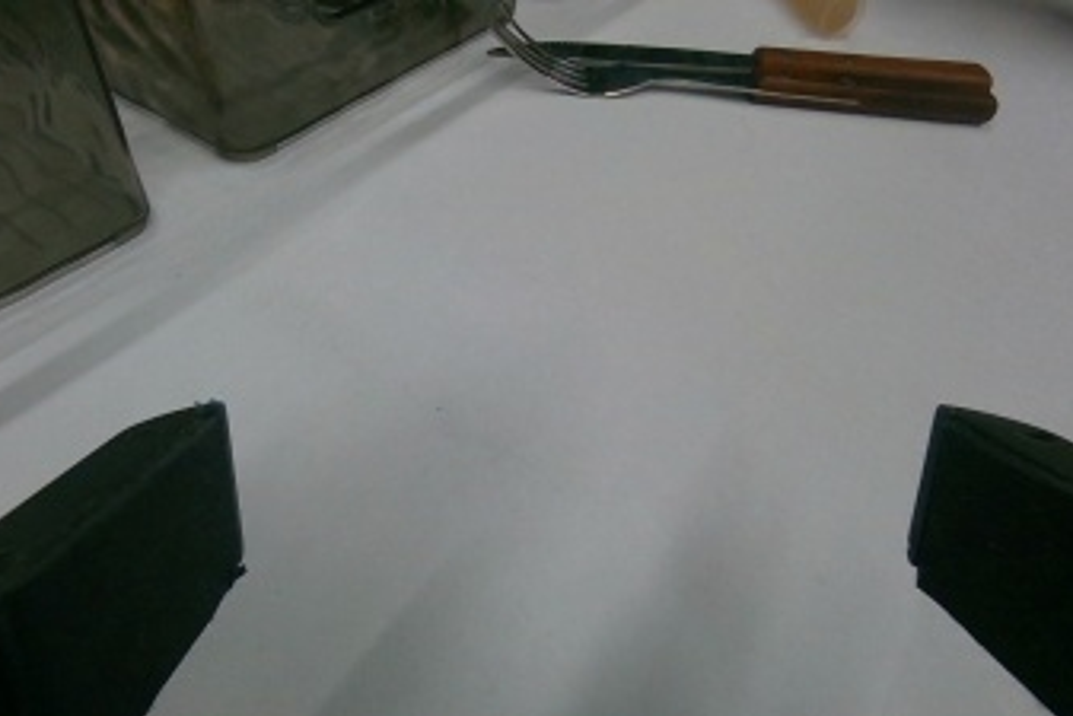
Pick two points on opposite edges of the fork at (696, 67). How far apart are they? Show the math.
Actual size: about 19.2 cm
Endpoints: (504, 42), (993, 107)
Apparent size = sqrt((993 - 504)^2 + (107 - 42)^2) = 493 px
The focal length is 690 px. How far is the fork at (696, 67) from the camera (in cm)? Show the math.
Distance = focal length * actual size / apparent size = 690 * 19.2 / 493 = 26.9 cm
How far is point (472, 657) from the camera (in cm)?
12.5
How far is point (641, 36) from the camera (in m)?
0.296
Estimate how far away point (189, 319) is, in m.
0.169
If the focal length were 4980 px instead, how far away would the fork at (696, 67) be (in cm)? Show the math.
Distance = focal length * actual size / apparent size = 4980 * 19.2 / 493 = 193.9 cm
